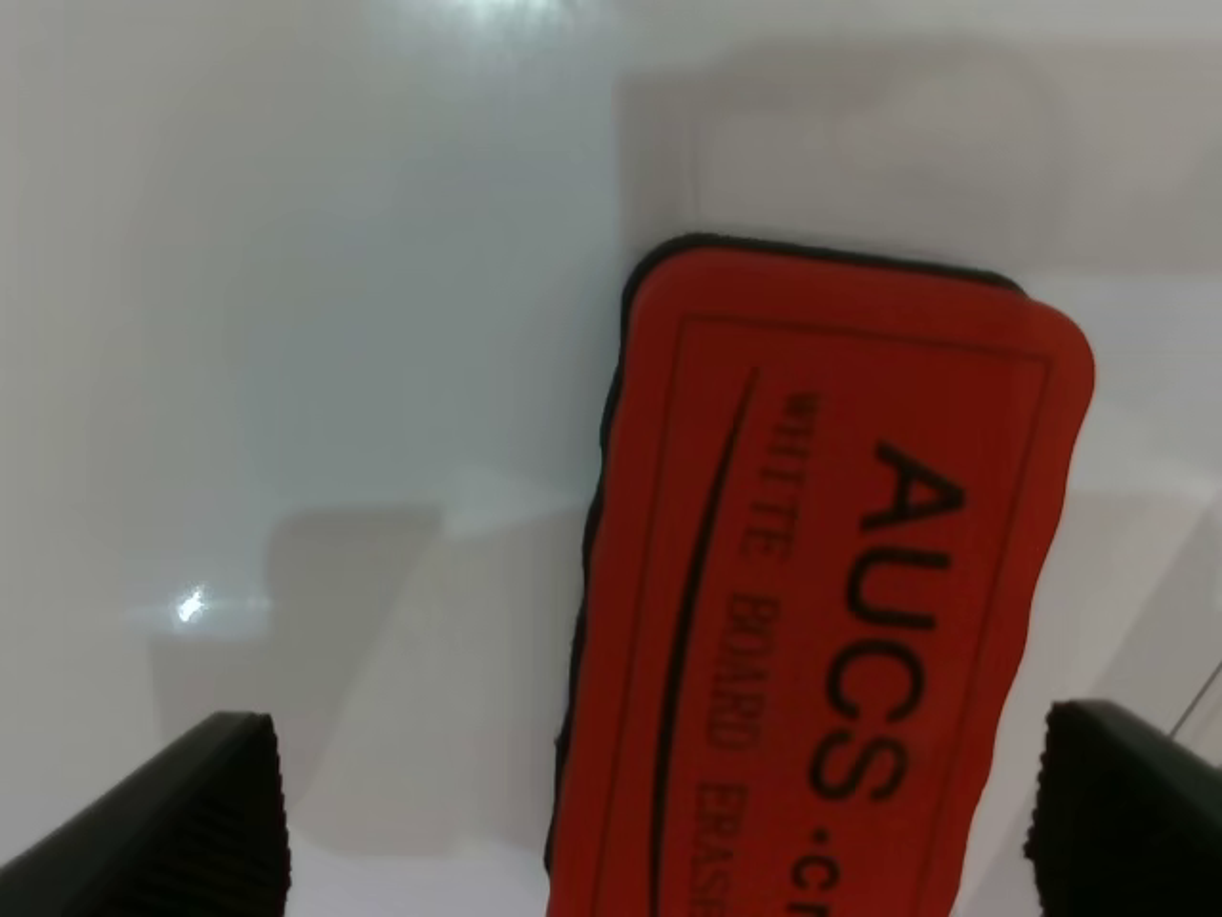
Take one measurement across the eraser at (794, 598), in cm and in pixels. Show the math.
Physical size ≈ 5.4 cm
Edges: (589, 569), (1026, 631)
Apparent size = √((1026 - 589)² + (631 - 569)²) = 441 px
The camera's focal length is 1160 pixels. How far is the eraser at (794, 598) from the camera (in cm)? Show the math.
Depth = focal length · physical size / apparent size = 1160 · 5.4 / 441 = 14.2 cm
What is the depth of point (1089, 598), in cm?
15.7
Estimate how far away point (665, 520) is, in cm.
14.0
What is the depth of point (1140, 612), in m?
0.158
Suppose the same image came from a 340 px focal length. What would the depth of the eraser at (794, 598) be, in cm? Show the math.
Depth = focal length · physical size / apparent size = 340 · 5.4 / 441 = 4.2 cm
